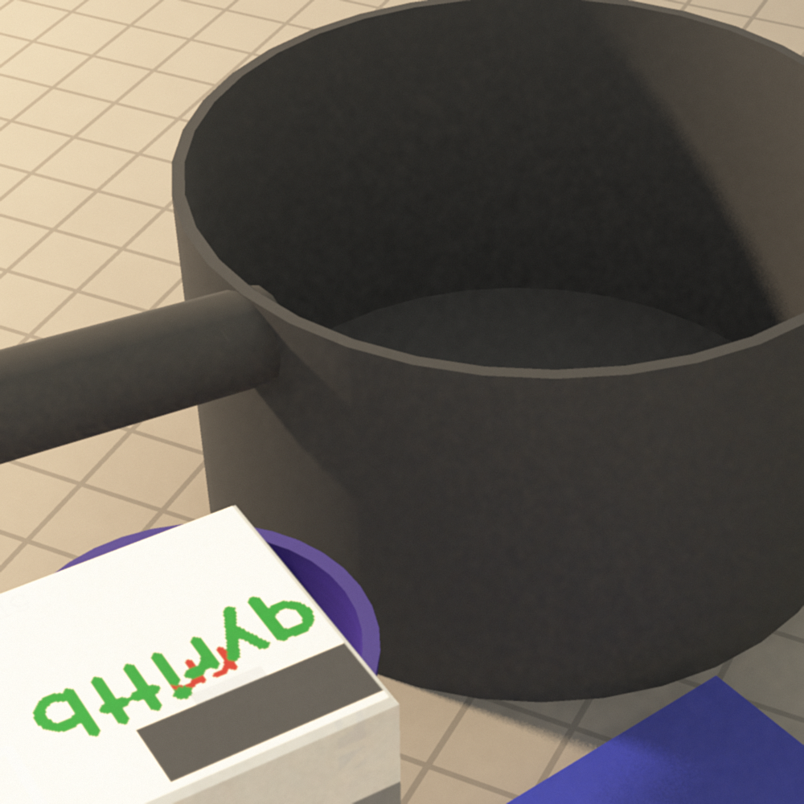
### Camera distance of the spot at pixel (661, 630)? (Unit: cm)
47.6 cm

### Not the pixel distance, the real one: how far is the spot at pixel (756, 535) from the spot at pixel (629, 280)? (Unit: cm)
14.4 cm

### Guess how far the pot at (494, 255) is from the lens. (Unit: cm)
60.3 cm

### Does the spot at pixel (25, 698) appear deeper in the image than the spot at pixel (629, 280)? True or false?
false

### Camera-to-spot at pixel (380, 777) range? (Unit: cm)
22.7 cm

